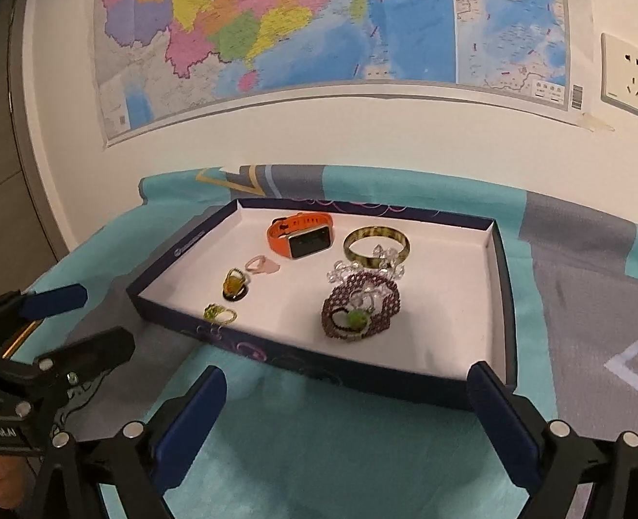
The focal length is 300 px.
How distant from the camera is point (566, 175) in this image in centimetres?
24.8

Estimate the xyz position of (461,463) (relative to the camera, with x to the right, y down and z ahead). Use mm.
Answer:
(71, 103, 112)

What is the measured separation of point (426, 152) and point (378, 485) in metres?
0.333

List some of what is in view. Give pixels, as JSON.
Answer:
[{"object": "pale pink ring", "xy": [260, 265]}, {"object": "purple beaded bracelet", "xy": [360, 311]}, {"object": "green-stoned ring", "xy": [219, 313]}, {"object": "map", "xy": [323, 22]}, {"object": "amber-stoned ring", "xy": [235, 284]}, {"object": "clear bead bracelet", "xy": [388, 273]}]

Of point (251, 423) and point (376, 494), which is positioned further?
point (251, 423)

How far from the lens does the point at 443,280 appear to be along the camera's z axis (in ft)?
0.759

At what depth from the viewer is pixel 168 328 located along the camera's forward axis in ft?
0.733

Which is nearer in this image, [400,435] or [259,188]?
[400,435]

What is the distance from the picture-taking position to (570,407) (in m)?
0.116

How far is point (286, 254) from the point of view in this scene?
277mm

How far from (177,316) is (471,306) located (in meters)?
0.221

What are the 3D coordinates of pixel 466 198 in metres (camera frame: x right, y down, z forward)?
(0.167, -0.073, 0.308)

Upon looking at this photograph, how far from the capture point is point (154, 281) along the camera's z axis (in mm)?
253

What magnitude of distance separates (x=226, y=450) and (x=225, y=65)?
0.467m

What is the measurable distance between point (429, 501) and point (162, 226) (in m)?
0.450

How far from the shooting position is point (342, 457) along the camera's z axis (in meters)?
0.128

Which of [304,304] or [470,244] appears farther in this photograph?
[470,244]

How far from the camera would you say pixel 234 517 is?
0.337 feet
